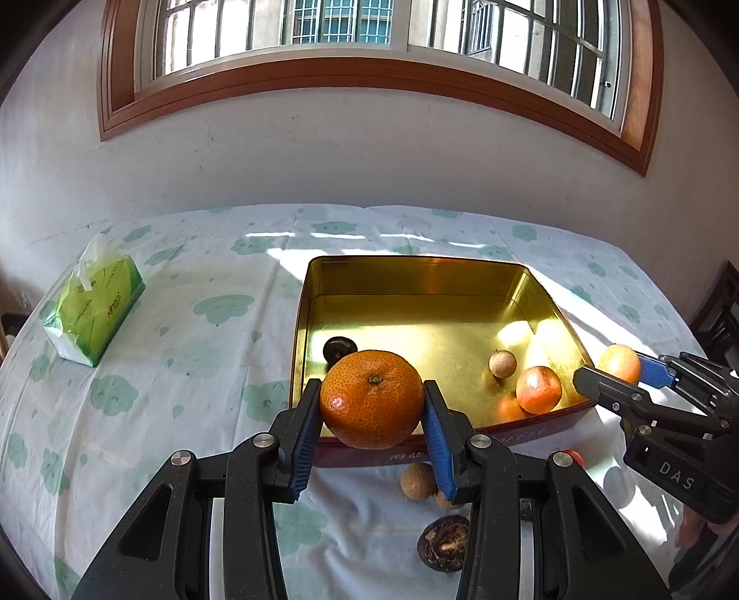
what is distance between pixel x=426, y=128 and the orange tangerine seen at x=372, y=399
(in centimeters) 57.3 centimetres
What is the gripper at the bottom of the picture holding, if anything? It is holding an orange citrus fruit that looks like a tangerine.
The orange tangerine seen at x=372, y=399 or pixel x=296, y=312: which one is farther away from the camera? pixel x=296, y=312
Which has the larger depth value, pixel x=376, y=514 or the longan seen at x=503, y=364? the longan seen at x=503, y=364
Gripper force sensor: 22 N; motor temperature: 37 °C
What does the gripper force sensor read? The gripper force sensor reads 22 N.
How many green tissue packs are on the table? There is one green tissue pack on the table.
how far away is the dark wrinkled fruit seen at x=443, y=544 from the camera in this shot
(in centimeters) 11.6 centimetres
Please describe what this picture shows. A gripper holds an orange fruit in front of a gold-lined tin with a few small items in it, on a table with a pale cloth patterned with green clouds, while a second gripper on the right holds another round orange item and a barred window is behind.
